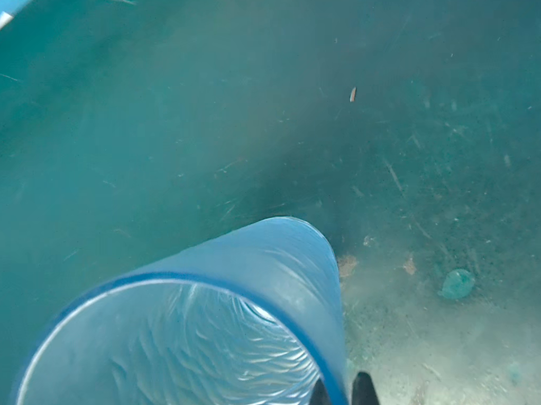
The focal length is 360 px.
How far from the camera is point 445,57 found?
0.190 metres

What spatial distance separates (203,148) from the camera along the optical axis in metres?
0.265

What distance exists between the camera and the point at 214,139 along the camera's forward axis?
0.260m

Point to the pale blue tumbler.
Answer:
(177, 394)

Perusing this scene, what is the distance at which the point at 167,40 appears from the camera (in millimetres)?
275

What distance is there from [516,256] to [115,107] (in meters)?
0.296

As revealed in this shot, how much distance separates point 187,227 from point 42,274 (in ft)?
0.500

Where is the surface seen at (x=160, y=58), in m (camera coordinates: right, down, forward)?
(-0.077, -0.098, 0.278)

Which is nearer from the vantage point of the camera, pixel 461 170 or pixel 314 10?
pixel 461 170

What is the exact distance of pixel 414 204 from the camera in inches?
7.90

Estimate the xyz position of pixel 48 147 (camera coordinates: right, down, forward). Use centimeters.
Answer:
(-17.9, -4.2, 33.2)

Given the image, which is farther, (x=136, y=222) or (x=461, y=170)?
(x=136, y=222)

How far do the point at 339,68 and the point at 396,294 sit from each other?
135 mm

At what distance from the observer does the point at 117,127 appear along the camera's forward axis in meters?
0.299

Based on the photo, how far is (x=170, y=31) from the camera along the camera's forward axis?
0.273 meters

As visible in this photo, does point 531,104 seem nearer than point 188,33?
Yes

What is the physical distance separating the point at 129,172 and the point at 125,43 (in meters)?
0.091

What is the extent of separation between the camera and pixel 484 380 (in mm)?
187
